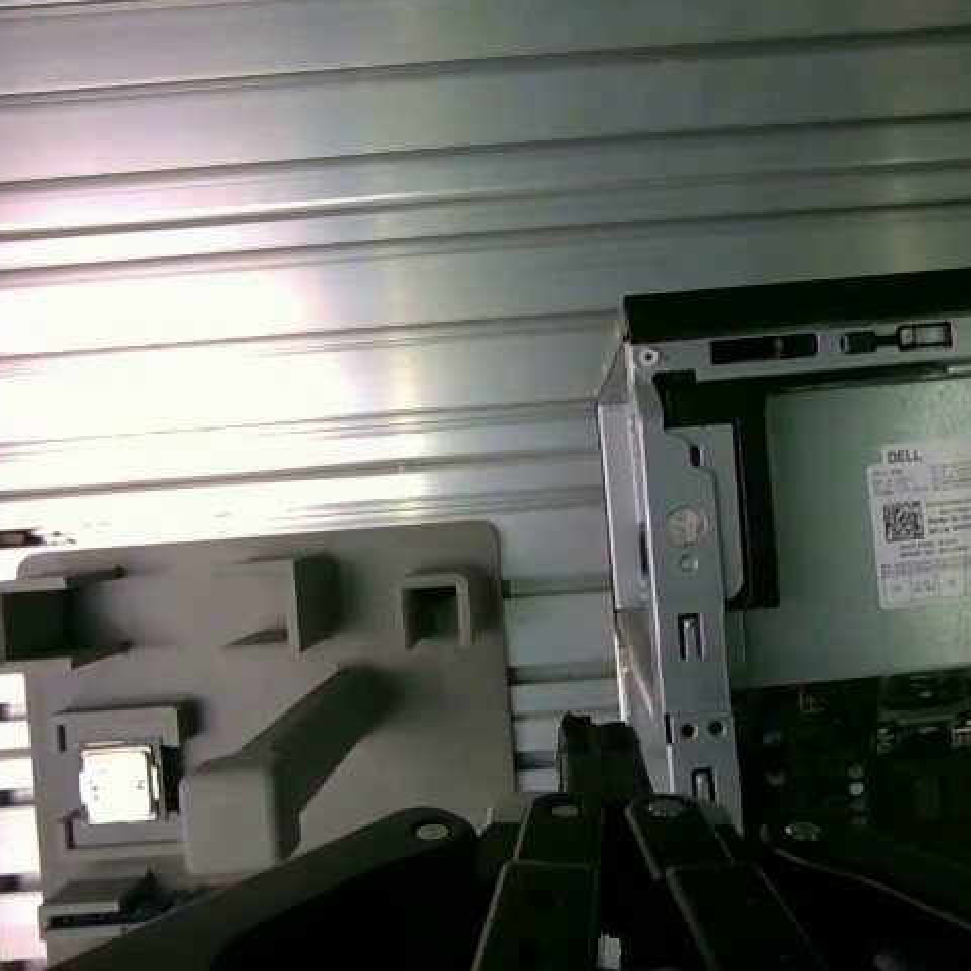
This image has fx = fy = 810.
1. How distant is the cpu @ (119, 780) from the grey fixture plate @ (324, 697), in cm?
11.9 cm
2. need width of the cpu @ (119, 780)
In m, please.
0.035 m
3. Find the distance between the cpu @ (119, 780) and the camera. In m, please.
0.349 m
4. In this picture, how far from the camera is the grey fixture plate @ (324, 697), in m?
0.310 m
